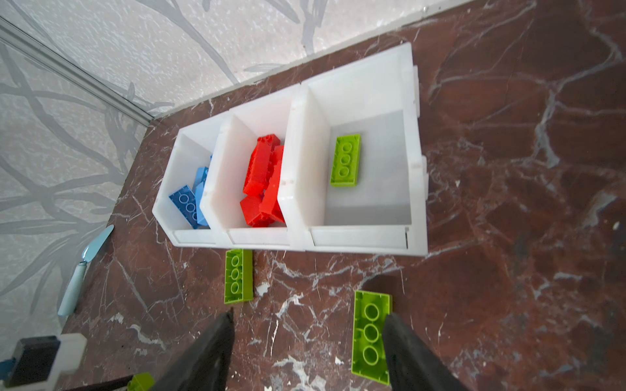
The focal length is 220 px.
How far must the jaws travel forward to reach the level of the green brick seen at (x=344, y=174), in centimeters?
19.3 centimeters

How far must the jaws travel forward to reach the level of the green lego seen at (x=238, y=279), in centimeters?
15.2 centimeters

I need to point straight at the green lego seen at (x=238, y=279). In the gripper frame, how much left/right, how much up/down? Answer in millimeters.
Left by 84 millimeters, down by 132 millimeters

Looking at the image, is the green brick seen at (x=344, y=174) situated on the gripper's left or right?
Right

